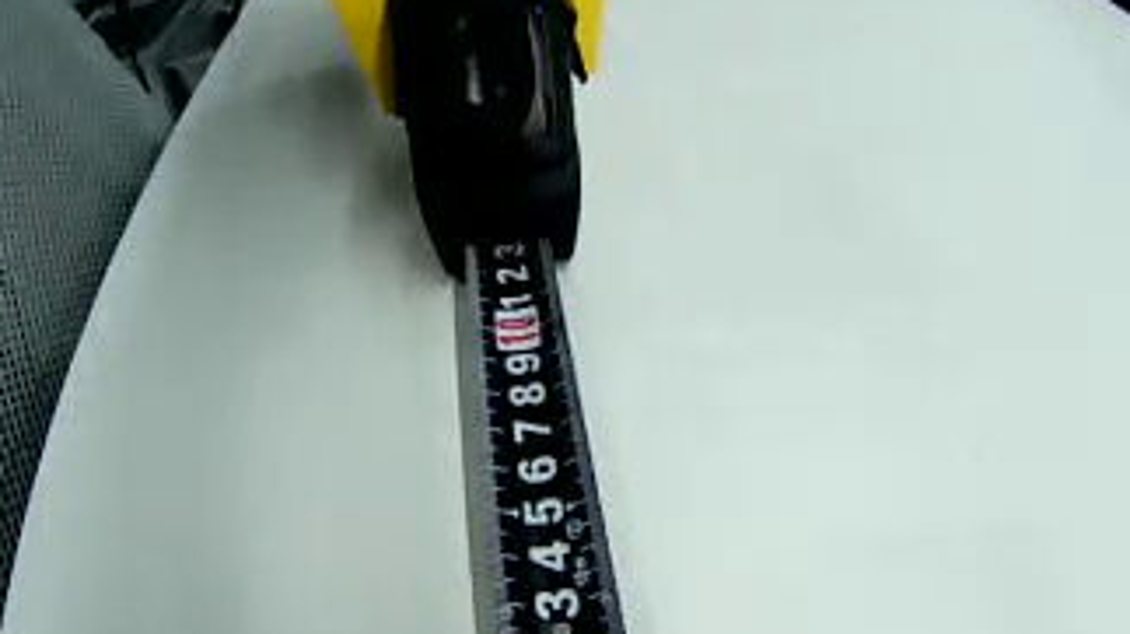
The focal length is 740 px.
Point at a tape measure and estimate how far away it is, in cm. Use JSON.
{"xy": [547, 597], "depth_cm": 13.3}
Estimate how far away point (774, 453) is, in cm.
16.1
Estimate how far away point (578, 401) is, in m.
0.17
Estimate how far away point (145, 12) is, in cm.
114.3
